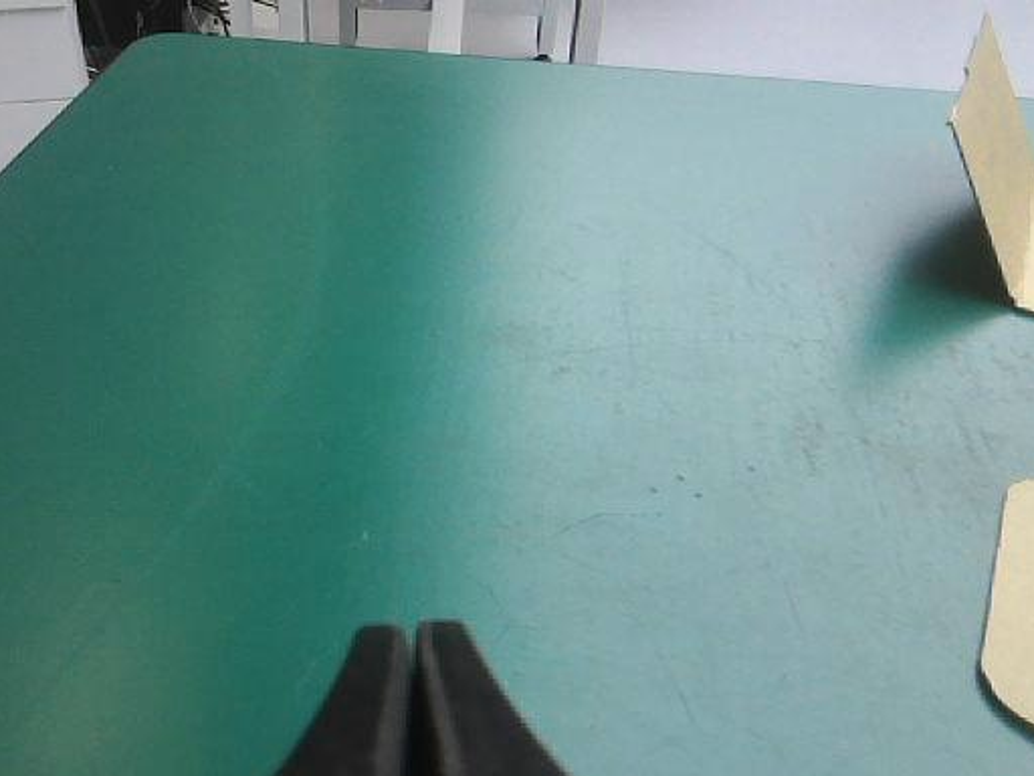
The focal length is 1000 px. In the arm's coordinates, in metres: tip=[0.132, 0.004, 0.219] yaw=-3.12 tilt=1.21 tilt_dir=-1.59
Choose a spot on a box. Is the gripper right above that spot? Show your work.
Box: pixel (1030, 605)
Where the gripper would land: below the picture
Offset right in the picture ≈ 0.220 m
Offset up in the picture ≈ 0.137 m
Picture right, in the arm's axes = (cos(yaw), sin(yaw)) = (cos(-3.12), sin(-3.12)) = (-1.000, -0.022)
Picture up, in the arm's axes = (-sin(yaw), cos(yaw)) = (0.022, -1.000)
Move = offset right × picture right + offset up × picture up = 0.220 × (-1.000, -0.022) + 0.137 × (0.022, -1.000) = (-0.217, -0.142) m
New position = tip + move = (0.132, 0.004) + (-0.217, -0.142) = (-0.085, -0.138) m
Length of the move = √((-0.217)² + (-0.142)²) = 0.259 m
Lined up (within 0.02 m)? 0.259 ≥ 0.02, so no
